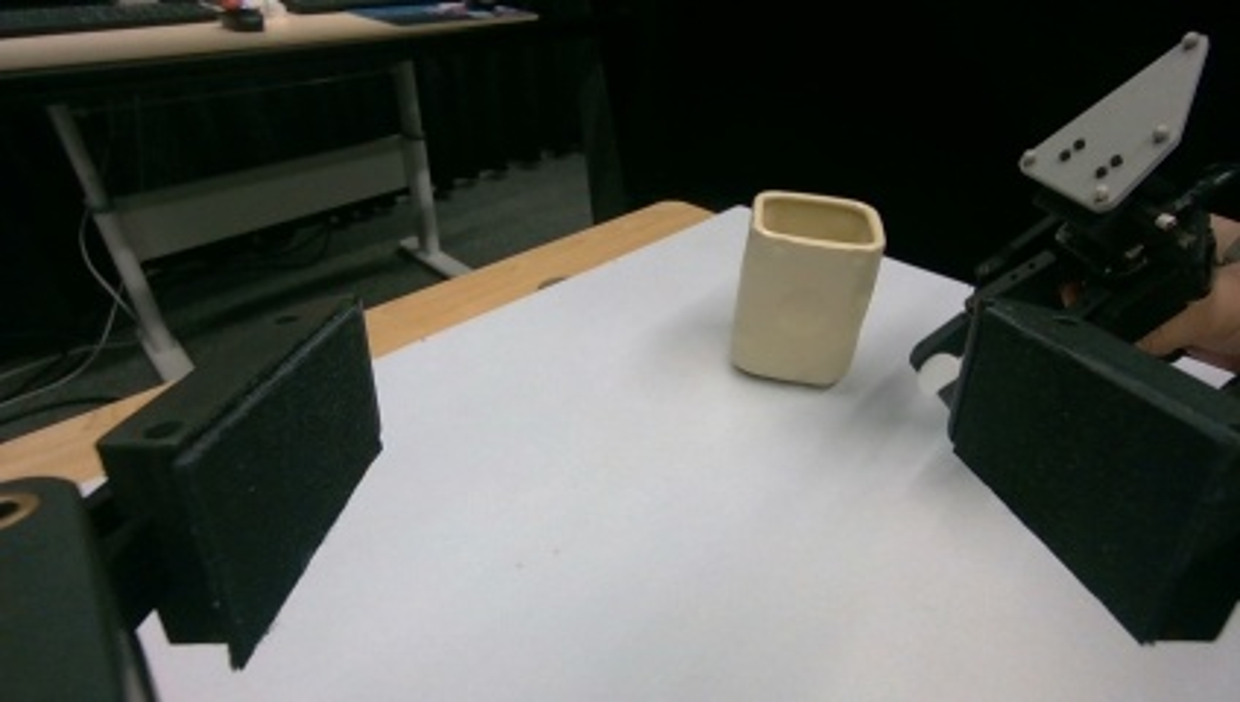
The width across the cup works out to 3.1 in.
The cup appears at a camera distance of 15.3 in.
